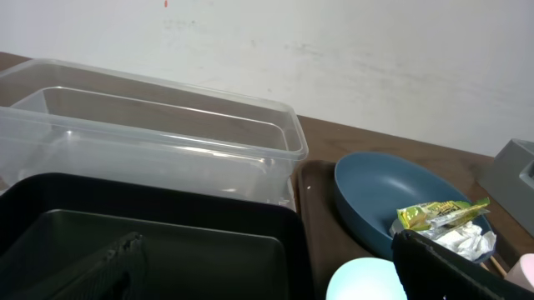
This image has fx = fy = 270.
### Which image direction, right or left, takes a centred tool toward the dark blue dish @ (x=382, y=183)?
right

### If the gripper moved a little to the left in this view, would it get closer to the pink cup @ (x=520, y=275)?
no

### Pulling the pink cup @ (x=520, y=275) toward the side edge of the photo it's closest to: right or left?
right

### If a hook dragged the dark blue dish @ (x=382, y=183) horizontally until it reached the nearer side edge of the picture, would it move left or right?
right

